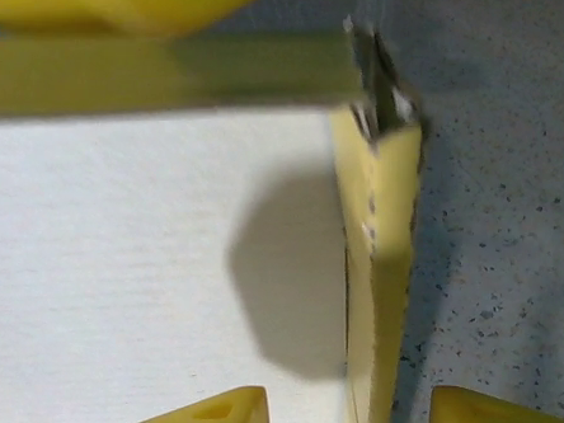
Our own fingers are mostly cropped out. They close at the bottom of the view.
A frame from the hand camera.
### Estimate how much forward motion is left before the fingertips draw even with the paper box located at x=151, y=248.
2.1 centimeters

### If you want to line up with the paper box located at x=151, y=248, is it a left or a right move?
Left

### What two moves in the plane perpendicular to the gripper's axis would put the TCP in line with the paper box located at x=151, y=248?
Left by 4.0 centimeters and up by 2.3 centimeters

